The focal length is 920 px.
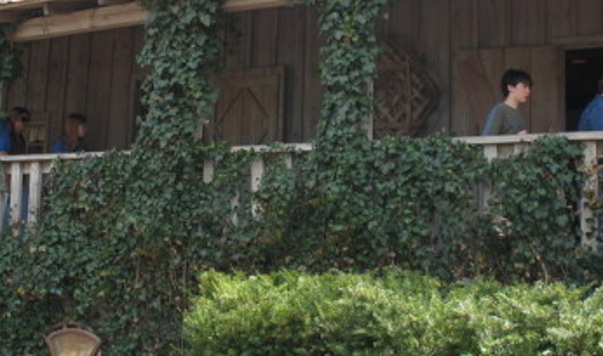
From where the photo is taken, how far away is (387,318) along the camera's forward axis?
4960 millimetres

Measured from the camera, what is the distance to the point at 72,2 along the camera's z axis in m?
8.91

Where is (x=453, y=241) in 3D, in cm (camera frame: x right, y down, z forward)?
(114, 47, 690)

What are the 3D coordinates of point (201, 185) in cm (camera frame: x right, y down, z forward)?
(-88, 7, 816)

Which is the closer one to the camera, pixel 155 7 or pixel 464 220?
pixel 464 220

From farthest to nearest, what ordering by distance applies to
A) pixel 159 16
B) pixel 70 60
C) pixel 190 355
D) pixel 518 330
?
pixel 70 60 → pixel 159 16 → pixel 190 355 → pixel 518 330

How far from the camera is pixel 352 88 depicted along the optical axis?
24.4 feet

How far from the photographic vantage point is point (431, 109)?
9.31 meters

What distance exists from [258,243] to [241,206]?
0.40 meters

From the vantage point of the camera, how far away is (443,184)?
6.93 metres

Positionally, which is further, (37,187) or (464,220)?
(37,187)

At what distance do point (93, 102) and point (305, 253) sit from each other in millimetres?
5201

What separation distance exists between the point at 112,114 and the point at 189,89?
346 centimetres

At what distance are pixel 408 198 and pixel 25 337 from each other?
4.19 m

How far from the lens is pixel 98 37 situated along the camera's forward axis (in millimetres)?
11752

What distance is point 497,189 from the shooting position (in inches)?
265

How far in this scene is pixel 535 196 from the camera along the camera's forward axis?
6507 millimetres

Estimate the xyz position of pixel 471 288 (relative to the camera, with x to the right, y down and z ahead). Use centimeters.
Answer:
(101, 65, 548)

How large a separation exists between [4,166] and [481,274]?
17.2 ft

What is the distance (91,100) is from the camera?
11676 mm

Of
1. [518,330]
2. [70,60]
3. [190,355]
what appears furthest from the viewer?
[70,60]

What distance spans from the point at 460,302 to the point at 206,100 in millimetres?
4039

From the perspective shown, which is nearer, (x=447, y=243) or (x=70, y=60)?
(x=447, y=243)
